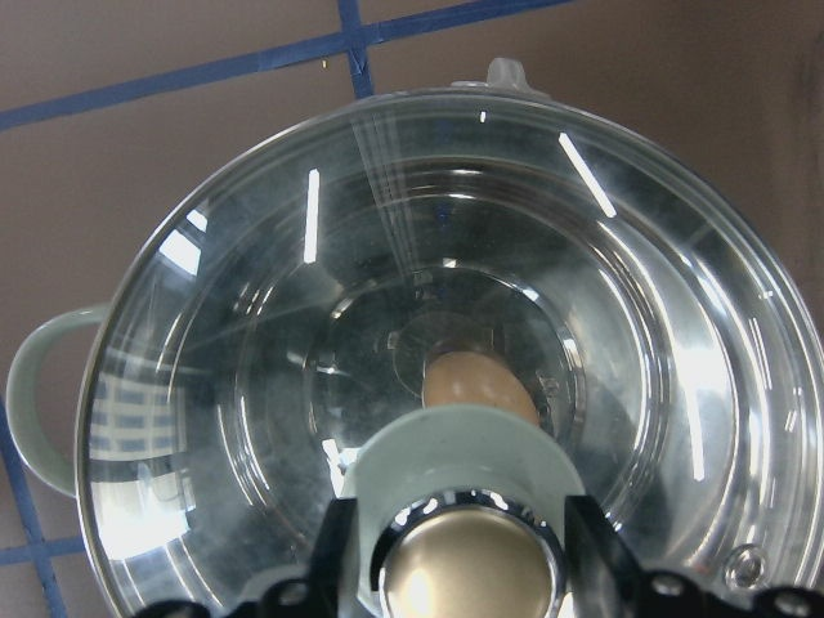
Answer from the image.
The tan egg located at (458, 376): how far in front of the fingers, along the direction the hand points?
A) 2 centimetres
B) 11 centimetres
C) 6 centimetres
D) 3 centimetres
B
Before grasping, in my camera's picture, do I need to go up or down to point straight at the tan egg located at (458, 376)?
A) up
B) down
A
